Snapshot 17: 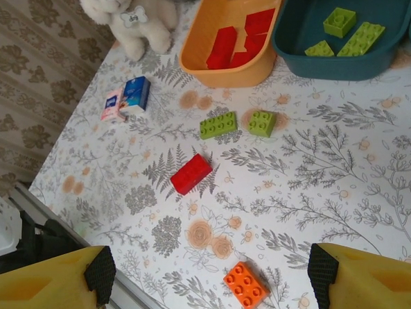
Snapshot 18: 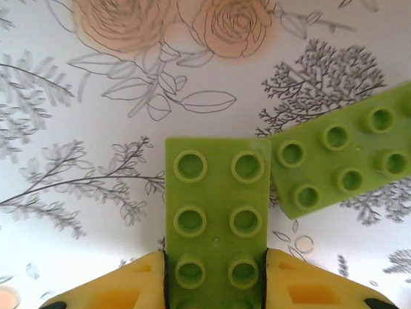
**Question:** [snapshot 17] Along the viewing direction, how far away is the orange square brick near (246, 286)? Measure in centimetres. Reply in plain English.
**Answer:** Its depth is about 32.0 cm.

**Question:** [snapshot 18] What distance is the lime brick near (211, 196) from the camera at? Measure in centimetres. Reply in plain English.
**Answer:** 8.6 cm from the camera.

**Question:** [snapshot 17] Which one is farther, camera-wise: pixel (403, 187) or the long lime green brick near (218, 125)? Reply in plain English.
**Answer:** Probably the long lime green brick near (218, 125).

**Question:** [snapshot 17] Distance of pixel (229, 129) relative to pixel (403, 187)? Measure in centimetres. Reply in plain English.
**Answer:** That's roughly 24.1 cm.

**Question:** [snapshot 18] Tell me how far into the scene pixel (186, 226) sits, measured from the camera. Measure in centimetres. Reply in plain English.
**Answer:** Depth: 8.6 cm.

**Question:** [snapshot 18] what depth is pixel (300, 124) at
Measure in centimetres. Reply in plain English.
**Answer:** The camera is 10.2 cm from pixel (300, 124).

